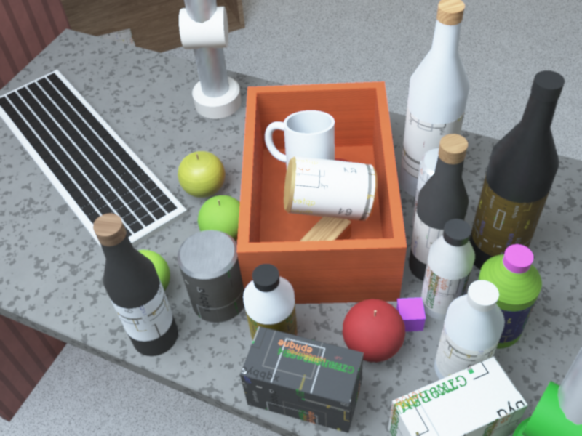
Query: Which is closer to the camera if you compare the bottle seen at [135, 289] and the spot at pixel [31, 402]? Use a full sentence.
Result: Of the bottle seen at [135, 289] and the spot at pixel [31, 402], the camera is closer to the bottle seen at [135, 289].
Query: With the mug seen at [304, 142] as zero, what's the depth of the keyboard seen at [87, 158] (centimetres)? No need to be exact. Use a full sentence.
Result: Subtracting the depth of the mug seen at [304, 142] from that of the keyboard seen at [87, 158] gives 19 cm.
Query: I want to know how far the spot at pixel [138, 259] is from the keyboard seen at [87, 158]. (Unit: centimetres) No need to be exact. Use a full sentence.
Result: As the crow flies, the spot at pixel [138, 259] to the keyboard seen at [87, 158] is 39 cm.
